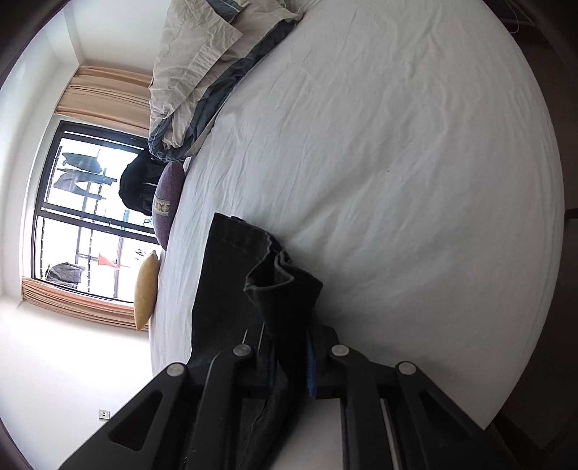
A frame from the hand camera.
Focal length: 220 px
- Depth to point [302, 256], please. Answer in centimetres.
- 15.1 centimetres or so.
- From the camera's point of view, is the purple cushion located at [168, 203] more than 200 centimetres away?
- Nope
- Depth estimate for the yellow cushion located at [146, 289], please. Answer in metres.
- Somewhere near 0.958 metres.
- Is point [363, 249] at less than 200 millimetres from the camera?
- Yep
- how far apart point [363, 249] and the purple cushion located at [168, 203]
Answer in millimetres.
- Estimated: 973 millimetres.
